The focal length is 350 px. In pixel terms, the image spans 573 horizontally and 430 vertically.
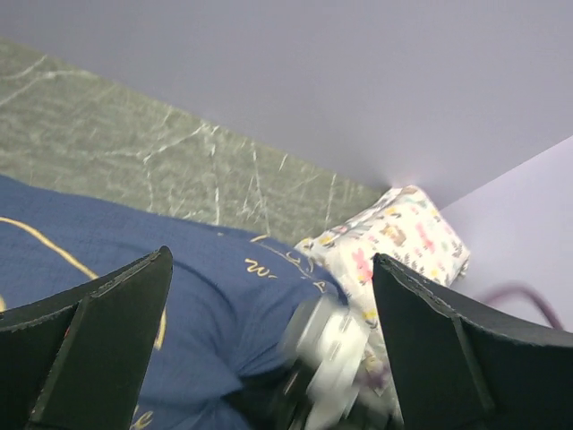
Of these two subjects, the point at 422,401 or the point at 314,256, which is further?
the point at 314,256

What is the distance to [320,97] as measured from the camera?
72.6 centimetres

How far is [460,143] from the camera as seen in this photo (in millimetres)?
842

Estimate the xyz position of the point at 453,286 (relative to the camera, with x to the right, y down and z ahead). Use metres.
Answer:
(0.471, 0.193, 0.975)

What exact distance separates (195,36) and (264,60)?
0.421 feet

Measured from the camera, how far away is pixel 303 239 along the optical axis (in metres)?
0.753

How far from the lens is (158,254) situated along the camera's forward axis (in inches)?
5.46

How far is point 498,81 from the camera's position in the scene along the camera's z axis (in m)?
0.699

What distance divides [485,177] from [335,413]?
912mm

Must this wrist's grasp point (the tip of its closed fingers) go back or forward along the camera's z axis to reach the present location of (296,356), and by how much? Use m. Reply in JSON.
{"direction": "forward", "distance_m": 0.051}

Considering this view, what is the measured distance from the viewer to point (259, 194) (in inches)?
29.30

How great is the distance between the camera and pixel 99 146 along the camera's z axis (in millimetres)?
598

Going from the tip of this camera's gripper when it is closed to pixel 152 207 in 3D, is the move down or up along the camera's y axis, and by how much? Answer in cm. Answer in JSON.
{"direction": "up", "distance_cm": 3.5}

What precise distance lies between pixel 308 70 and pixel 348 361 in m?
0.594

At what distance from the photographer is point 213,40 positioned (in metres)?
0.619

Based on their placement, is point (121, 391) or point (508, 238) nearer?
point (121, 391)

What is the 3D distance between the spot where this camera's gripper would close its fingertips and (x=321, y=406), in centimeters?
14.4

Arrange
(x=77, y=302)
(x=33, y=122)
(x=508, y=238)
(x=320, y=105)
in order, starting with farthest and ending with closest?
(x=508, y=238) → (x=320, y=105) → (x=33, y=122) → (x=77, y=302)

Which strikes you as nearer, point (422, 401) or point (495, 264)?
point (422, 401)

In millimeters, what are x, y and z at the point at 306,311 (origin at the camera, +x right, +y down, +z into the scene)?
(13, 59, 219)

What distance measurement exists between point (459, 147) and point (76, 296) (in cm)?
92.2

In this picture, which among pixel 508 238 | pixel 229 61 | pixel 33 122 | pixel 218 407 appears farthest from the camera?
pixel 508 238

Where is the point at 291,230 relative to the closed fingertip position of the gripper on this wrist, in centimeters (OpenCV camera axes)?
(1.9, 1.1, 59.8)

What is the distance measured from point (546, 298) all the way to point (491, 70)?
510 millimetres

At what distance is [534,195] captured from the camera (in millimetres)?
854

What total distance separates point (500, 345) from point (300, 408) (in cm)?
20.4

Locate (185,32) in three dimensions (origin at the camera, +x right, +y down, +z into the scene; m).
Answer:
(-0.173, -0.322, 0.606)
